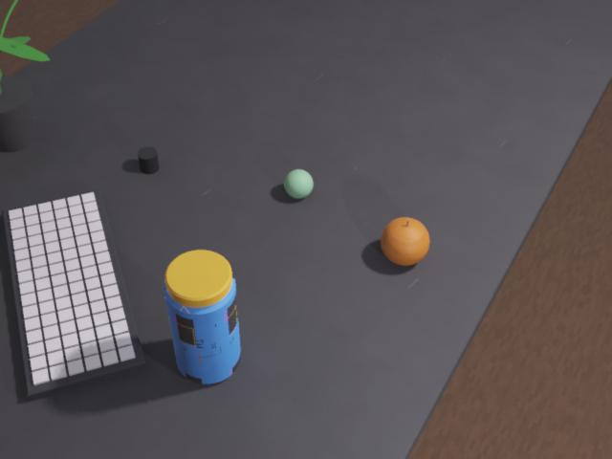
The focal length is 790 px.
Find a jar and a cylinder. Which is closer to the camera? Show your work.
Jar: pixel (203, 316), depth ~ 79.2 cm
Cylinder: pixel (148, 160), depth ~ 110.6 cm
Depths: 79.2 < 110.6
Closer: jar
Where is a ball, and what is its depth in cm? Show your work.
Position in the image: (298, 184)
Opposite edges: (298, 169), (298, 198)
Size in pixels = 198 - 169 = 29 px
Actual size ~ 3.9 cm
Depth = focal length * actual size / size in pixels = 790 * 3.9 / 29 = 106.2 cm
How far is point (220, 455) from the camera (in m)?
0.827
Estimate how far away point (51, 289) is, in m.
0.960
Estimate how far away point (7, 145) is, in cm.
114.0
